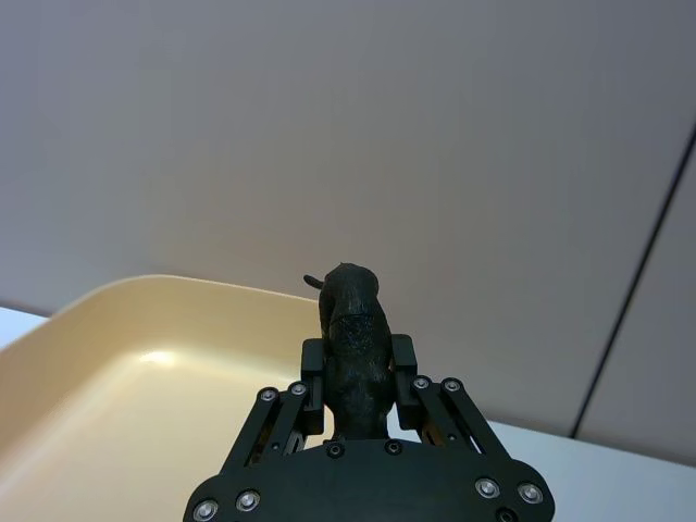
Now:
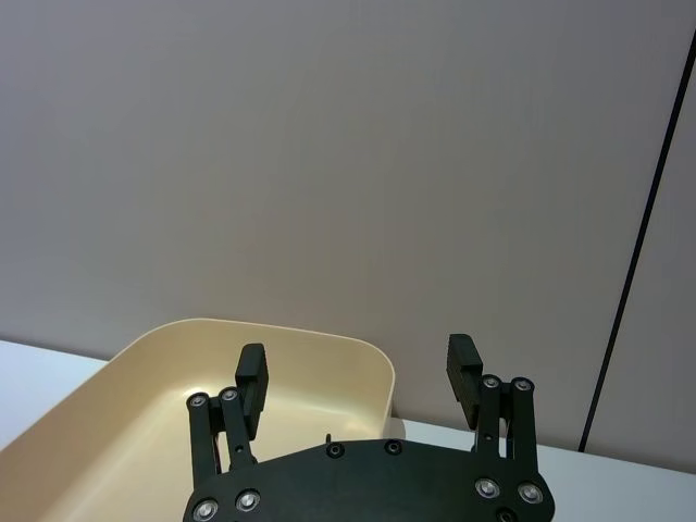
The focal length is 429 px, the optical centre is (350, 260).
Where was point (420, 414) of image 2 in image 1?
hidden
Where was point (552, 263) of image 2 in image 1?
[570, 230]
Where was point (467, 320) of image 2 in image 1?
[467, 290]
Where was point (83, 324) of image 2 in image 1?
[29, 277]
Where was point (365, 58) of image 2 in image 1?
out of view
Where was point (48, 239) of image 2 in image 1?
out of view
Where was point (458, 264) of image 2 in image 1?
[463, 226]
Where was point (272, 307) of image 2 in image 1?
[248, 266]
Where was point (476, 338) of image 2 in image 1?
[476, 311]
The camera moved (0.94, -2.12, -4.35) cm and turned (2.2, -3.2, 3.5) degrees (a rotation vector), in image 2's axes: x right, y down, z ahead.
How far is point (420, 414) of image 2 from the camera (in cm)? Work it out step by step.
Match in image 1: hidden, so can't triangulate
Estimated depth ≈ 41.3 cm
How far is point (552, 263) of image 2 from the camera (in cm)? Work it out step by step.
Match in image 1: (570, 230)
Lens distortion: small
Without the rotation = (570, 230) rotated by (-2.2, 3.2, -3.5) degrees = (599, 231)
Parallax in x = 599 - 552 = 47 px
Pixels from centre = 599 - 350 = 249 px
Depth = (focal length × move right - pixels from centre × move ahead) / parallax = (429 × 0.94 - 249 × (-4.35)) / 47 = (403.26 - (-1083.15)) / 47 = 1486.41 / 47 = 31.6 cm
